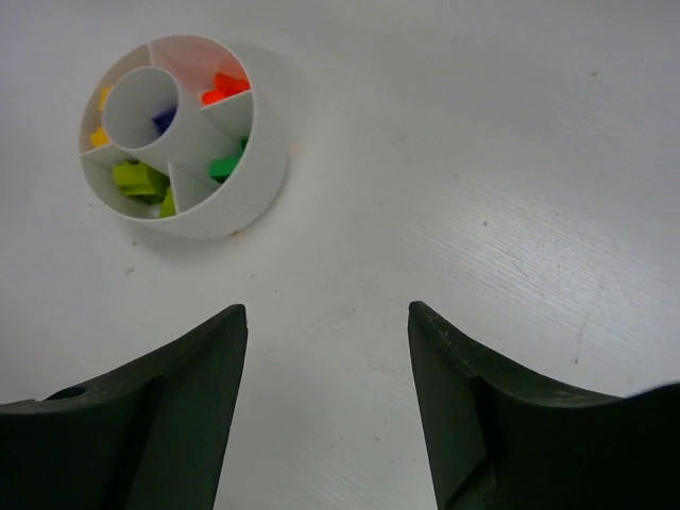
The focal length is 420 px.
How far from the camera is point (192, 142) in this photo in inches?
11.86

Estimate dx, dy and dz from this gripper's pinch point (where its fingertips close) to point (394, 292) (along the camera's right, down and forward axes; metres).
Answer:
(0.048, 0.009, 0.197)

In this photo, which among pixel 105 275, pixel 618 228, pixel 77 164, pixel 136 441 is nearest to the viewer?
pixel 136 441

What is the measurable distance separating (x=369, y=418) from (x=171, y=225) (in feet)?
0.70

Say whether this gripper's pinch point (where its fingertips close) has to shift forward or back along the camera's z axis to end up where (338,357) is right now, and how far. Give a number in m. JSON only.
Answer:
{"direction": "forward", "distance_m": 0.199}

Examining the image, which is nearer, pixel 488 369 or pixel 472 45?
pixel 488 369

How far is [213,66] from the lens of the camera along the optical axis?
351mm

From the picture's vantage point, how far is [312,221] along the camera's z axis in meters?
0.37

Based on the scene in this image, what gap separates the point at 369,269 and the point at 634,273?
20.1cm

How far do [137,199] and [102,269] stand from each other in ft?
0.34

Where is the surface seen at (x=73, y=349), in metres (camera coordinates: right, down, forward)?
(-0.259, 0.088, 0.401)

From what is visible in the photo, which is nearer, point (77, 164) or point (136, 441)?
point (136, 441)

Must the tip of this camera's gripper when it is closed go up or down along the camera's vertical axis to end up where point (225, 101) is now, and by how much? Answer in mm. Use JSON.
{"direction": "up", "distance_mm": 131}

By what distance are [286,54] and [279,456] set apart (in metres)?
0.36

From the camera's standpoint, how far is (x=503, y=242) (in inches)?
13.17

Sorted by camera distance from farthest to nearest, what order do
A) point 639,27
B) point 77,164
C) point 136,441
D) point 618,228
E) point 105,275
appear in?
point 77,164
point 105,275
point 639,27
point 618,228
point 136,441

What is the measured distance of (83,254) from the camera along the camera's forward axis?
1.365 feet

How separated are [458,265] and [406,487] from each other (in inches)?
6.98

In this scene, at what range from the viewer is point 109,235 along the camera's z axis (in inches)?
16.27

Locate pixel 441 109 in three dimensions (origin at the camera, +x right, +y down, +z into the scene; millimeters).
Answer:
(86, -128, 363)

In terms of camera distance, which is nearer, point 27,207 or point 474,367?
point 474,367

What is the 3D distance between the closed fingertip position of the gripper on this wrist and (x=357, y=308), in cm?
20.4

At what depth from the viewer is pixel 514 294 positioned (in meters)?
0.33

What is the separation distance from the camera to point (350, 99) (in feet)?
1.25

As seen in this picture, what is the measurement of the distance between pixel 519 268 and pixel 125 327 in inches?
13.92

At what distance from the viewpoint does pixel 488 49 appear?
14.26 inches

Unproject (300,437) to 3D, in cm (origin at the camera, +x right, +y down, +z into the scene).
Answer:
(-3.5, 14.7, 34.4)
